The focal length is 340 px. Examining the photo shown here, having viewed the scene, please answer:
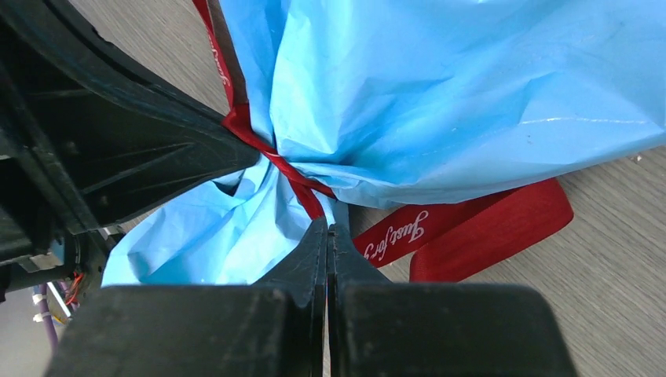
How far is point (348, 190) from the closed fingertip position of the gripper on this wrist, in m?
0.02

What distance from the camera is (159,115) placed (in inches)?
5.15

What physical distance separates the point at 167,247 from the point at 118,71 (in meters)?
0.12

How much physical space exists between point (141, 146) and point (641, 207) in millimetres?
231

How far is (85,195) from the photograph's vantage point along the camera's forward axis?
0.13 m

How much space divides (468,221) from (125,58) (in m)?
0.18

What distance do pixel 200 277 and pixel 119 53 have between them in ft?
0.45

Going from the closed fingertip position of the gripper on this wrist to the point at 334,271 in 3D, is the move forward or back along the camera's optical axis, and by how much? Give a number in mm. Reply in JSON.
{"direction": "back", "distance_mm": 62}

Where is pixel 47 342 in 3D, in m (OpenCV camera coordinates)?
(-0.323, 0.172, 0.378)

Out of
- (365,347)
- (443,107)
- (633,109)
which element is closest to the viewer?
(365,347)

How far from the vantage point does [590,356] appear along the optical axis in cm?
17.4

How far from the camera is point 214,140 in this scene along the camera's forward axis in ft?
0.51

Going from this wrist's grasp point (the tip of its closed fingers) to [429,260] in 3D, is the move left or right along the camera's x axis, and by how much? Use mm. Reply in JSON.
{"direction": "right", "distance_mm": 56}

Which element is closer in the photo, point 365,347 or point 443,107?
point 365,347

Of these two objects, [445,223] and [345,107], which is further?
[445,223]

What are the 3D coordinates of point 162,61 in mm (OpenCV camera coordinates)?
(-149, -111, 291)

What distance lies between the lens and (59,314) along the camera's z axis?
1.211 ft

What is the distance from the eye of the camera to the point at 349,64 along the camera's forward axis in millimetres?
131

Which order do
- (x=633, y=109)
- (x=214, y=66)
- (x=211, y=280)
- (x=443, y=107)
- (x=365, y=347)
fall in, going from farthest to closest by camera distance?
(x=214, y=66) → (x=211, y=280) → (x=443, y=107) → (x=633, y=109) → (x=365, y=347)

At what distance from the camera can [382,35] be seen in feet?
0.41

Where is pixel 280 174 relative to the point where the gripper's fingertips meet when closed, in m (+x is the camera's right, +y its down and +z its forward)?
(-0.026, -0.025, 0.030)

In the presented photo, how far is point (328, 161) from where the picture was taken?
0.16 meters

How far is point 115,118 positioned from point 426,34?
11.9 cm

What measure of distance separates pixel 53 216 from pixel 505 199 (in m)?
0.20

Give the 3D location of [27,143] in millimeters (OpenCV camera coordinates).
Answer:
(-98, -15, 107)

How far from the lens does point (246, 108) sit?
0.549 ft

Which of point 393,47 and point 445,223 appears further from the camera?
point 445,223
